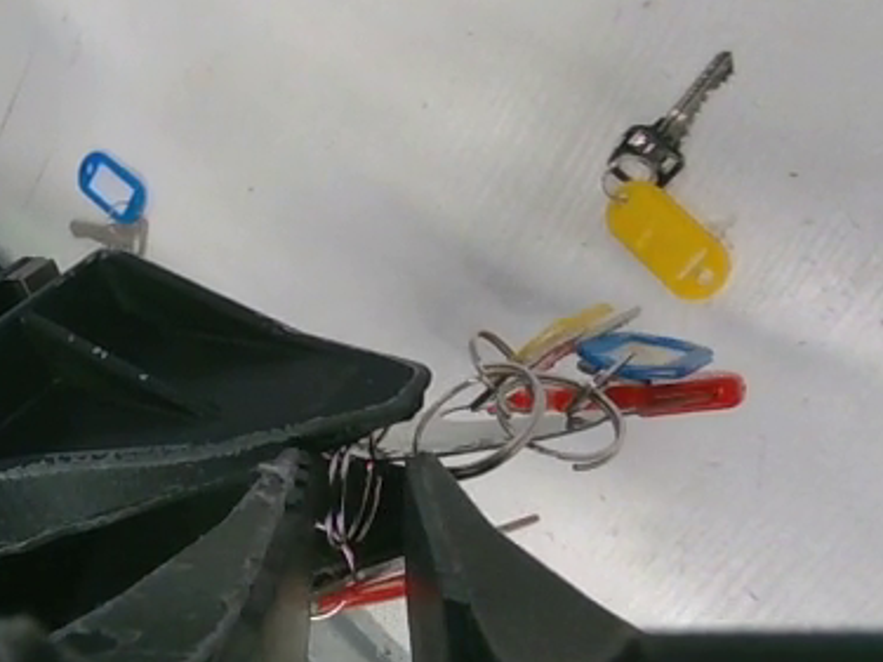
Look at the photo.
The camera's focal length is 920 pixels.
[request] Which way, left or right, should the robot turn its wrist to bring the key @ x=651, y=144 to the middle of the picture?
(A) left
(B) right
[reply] (B) right
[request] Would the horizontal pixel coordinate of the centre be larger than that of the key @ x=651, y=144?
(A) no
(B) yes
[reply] (A) no
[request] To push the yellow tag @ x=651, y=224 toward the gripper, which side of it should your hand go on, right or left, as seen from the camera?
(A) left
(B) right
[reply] (B) right
